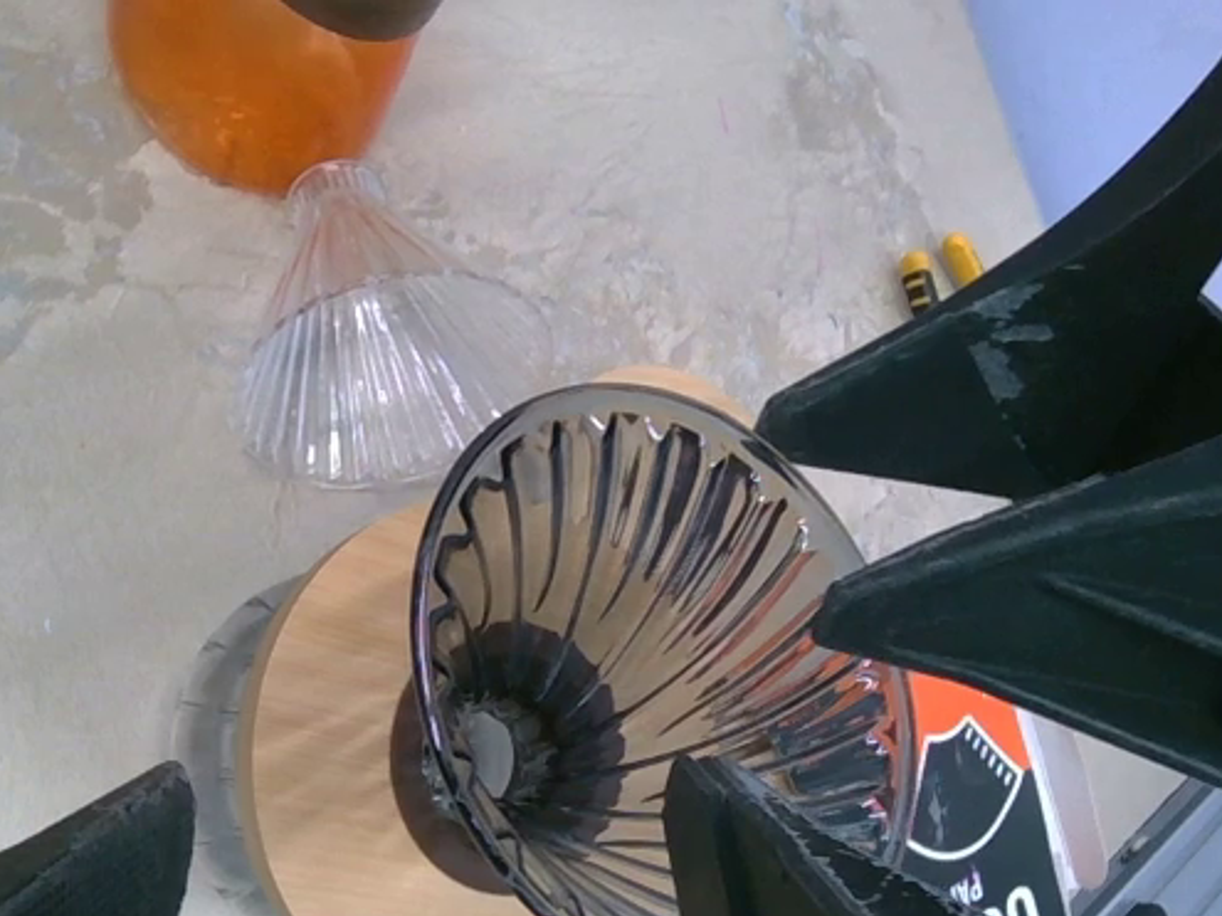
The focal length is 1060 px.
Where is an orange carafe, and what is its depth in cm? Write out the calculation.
Location: (260, 87)
Edges: (113, 56), (379, 123)
Size in the image = √((379 - 113)² + (123 - 56)²) = 274 px
Real size ≈ 8.1 cm
Depth = focal length × real size / size in the image = 1060 × 8.1 / 274 = 31.3 cm
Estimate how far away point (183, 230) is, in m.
0.33
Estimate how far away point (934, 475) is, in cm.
24.2
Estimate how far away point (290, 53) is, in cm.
29.0
